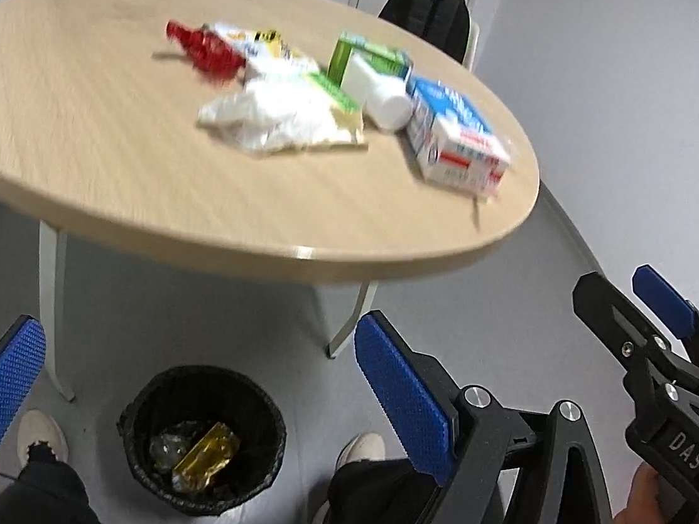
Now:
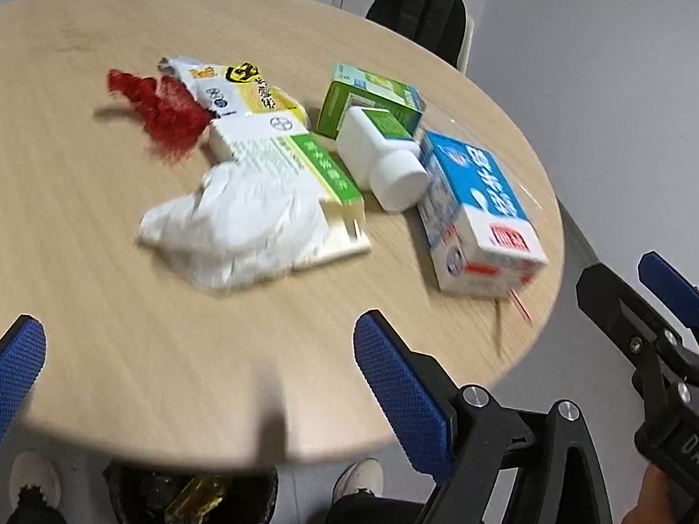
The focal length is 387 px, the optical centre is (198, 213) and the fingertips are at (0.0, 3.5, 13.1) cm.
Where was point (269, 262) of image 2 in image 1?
[294, 132]
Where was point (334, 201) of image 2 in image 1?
[340, 109]
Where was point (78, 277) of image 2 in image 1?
[153, 140]
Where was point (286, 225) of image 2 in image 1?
[306, 111]
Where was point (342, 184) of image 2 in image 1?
[345, 100]
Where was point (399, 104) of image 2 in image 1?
[391, 60]
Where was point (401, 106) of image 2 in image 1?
[393, 61]
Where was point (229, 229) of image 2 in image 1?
[266, 105]
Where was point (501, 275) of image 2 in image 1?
[472, 167]
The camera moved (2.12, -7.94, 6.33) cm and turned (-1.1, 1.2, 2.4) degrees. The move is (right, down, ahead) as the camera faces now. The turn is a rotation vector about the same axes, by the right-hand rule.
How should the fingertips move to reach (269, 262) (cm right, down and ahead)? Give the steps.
In image 1: (294, 132)
Lens distortion: small
Without the rotation = (294, 132) rotated by (1.1, -1.2, -2.4) degrees = (282, 121)
Disparity in y = 121 - 262 = -141 px
Pixels from centre = 121 - 213 = -92 px
Depth = (focal length · move down - pixels from centre · move ahead) / disparity = (387 · (-7.94) - (-92) · 6.33) / (-141) = (-3072.78 - (-582.36)) / (-141) = -2490.42 / (-141) = 17.7 cm
Right of the camera = (x - centre x) · depth / focal length = (269 - 198) · 17.7 / 387 = 3.2 cm
Down from the camera = (y - centre y) · depth / focal length = (262 - 213) · 17.7 / 387 = 2.2 cm
Offset = (right, down, depth) - fingertips = (3.2, 2.2, 17.7) - (0.0, 3.5, 13.1) = (3.2, -1.3, 4.6) cm
Is that point where the fingertips would close? no
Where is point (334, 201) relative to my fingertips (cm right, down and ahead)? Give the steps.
In image 1: (340, 109)
Lens distortion: too large to triangulate
Estimated depth ≈ 19.9 cm
Right of the camera ≈ 7.3 cm
Down from the camera ≈ -0.7 cm
Offset = (right, down, depth) - fingertips = (7.3, -0.7, 19.9) - (0.0, 3.5, 13.1) = (7.3, -4.2, 6.8) cm
Is that point where the fingertips would close? no
